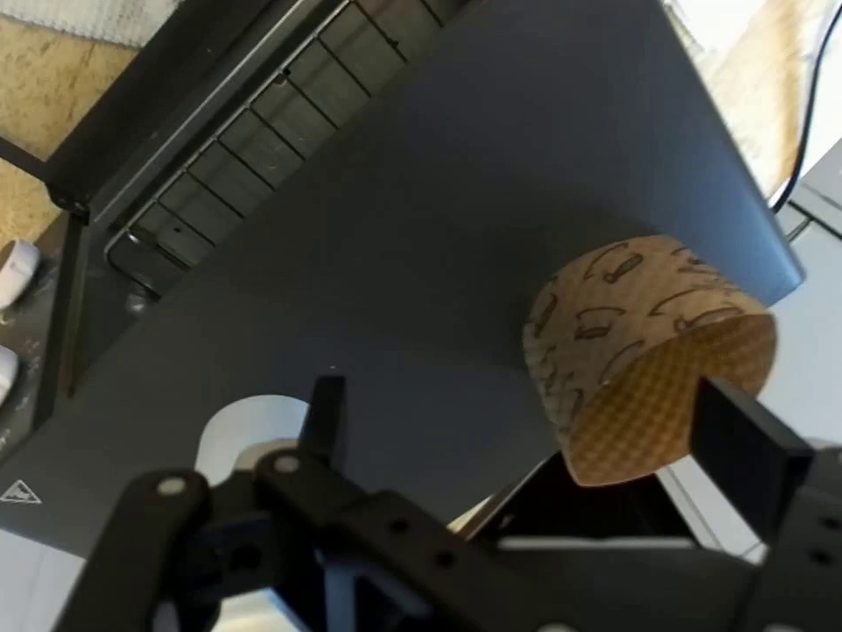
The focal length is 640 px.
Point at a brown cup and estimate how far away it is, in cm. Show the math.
Location: (634, 346)
Edge pixels: (539, 395), (764, 306)
Size in the image = sqrt((764 - 539)^2 + (395 - 306)^2) = 242 px
Actual size: about 8.4 cm
Depth = focal length * actual size / size in the image = 640 * 8.4 / 242 = 22.2 cm
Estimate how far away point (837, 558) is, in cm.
8.5
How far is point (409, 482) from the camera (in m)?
0.33
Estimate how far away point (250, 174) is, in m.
0.35
